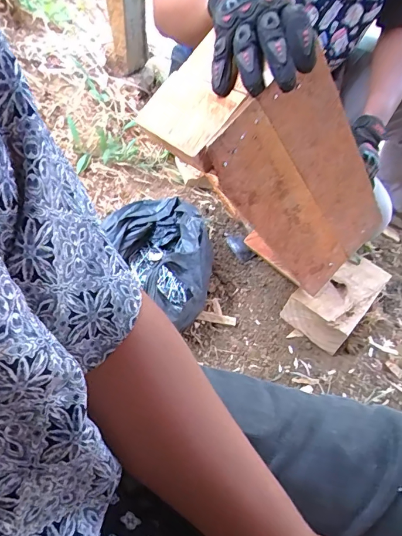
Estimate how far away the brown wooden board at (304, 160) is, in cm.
60.5
